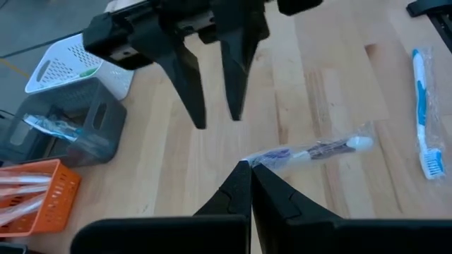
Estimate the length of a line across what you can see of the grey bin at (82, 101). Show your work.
Actual size ≈ 21.3 cm
Opposite edges: (10, 122), (123, 122)
Apparent size = 123 - 10 = 113 px
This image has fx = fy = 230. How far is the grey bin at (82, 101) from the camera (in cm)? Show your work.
Depth = focal length * actual size / apparent size = 230 * 21.3 / 113 = 43.4 cm
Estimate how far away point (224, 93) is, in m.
0.397
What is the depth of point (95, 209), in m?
0.367
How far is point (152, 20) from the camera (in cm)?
16.2
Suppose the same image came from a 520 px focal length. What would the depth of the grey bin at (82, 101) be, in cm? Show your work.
Depth = focal length * actual size / apparent size = 520 * 21.3 / 113 = 98.0 cm
